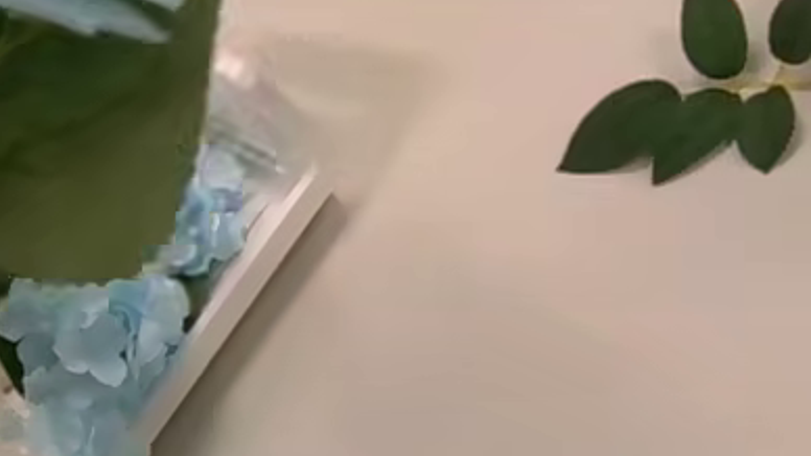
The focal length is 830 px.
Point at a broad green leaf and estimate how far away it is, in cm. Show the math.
Pixel: (715, 34)
Edges: (682, 26), (745, 26)
Span in pixels = 745 - 682 = 63 px
Actual span ≈ 3.1 cm
Depth = focal length × actual span / span in pixels = 830 × 3.1 / 63 = 40.8 cm
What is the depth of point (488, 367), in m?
0.45
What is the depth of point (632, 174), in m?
0.45
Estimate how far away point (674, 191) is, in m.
0.42
